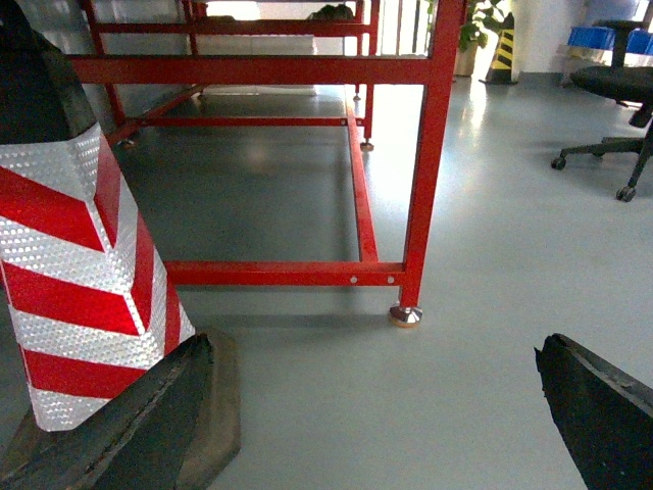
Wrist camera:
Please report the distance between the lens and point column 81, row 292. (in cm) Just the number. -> 52.8
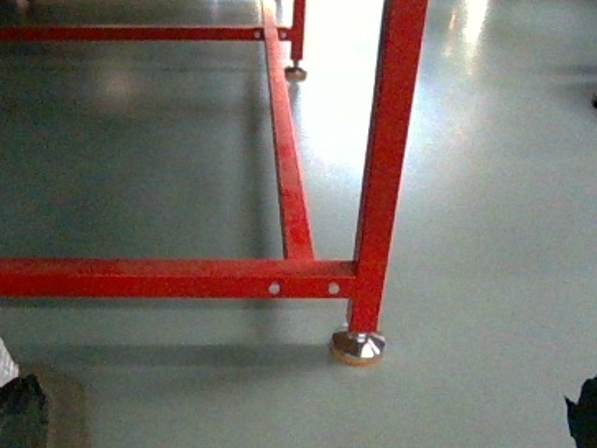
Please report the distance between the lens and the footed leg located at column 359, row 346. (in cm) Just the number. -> 95.8
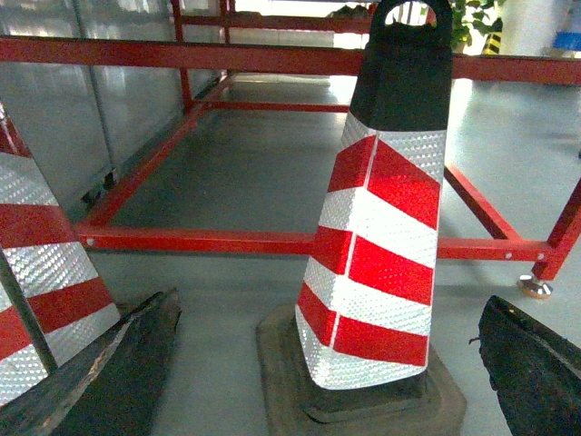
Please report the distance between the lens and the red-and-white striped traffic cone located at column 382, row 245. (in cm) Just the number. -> 50.2
